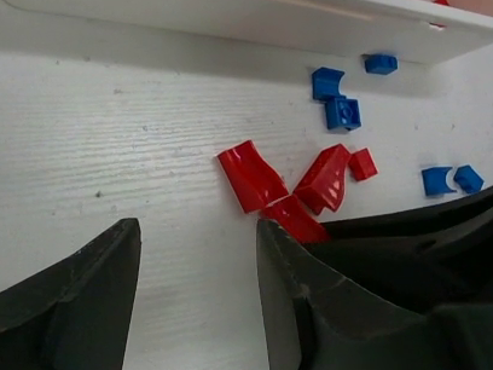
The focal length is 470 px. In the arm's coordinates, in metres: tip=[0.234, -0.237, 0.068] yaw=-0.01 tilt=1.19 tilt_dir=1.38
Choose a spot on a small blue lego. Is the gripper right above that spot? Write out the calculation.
Small blue lego: at (382, 64)
Where the gripper would land: (150, 250)
Error right in the image ≈ 0.132 m
Error up in the image ≈ 0.111 m
Image right, in the arm's axes = (cos(yaw), sin(yaw)) = (cos(-0.01), sin(-0.01)) = (1.000, -0.010)
Image up, in the arm's axes = (-sin(yaw), cos(yaw)) = (0.010, 1.000)
Move = error right × image right + error up × image up = 0.132 × (1.000, -0.010) + 0.111 × (0.010, 1.000) = (0.133, 0.110) m
Target = tip + move = (0.234, -0.237) + (0.133, 0.110) = (0.367, -0.127) m
Length of the move = √(0.133² + 0.110²) = 0.173 m
Lined up (within 0.02 m)? 0.173 ≥ 0.02, so no
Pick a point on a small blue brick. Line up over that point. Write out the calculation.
Small blue brick: at (325, 79)
Where the gripper would land: (150, 250)
Error right in the image ≈ 0.094 m
Error up in the image ≈ 0.097 m
Image right, in the arm's axes = (cos(yaw), sin(yaw)) = (cos(-0.01), sin(-0.01)) = (1.000, -0.010)
Image up, in the arm's axes = (-sin(yaw), cos(yaw)) = (0.010, 1.000)
Move = error right × image right + error up × image up = 0.094 × (1.000, -0.010) + 0.097 × (0.010, 1.000) = (0.095, 0.096) m
Target = tip + move = (0.234, -0.237) + (0.095, 0.096) = (0.329, -0.141) m
Length of the move = √(0.095² + 0.096²) = 0.135 m
Lined up to begin with (within 0.02 m)? 0.135 ≥ 0.02, so no
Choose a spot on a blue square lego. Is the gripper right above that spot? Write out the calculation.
Blue square lego: at (342, 110)
Where the gripper would land: (150, 250)
Error right in the image ≈ 0.102 m
Error up in the image ≈ 0.079 m
Image right, in the arm's axes = (cos(yaw), sin(yaw)) = (cos(-0.01), sin(-0.01)) = (1.000, -0.010)
Image up, in the arm's axes = (-sin(yaw), cos(yaw)) = (0.010, 1.000)
Move = error right × image right + error up × image up = 0.102 × (1.000, -0.010) + 0.079 × (0.010, 1.000) = (0.103, 0.078) m
Target = tip + move = (0.234, -0.237) + (0.103, 0.078) = (0.337, -0.159) m
Length of the move = √(0.103² + 0.078²) = 0.129 m
Lined up (within 0.02 m)? 0.129 ≥ 0.02, so no
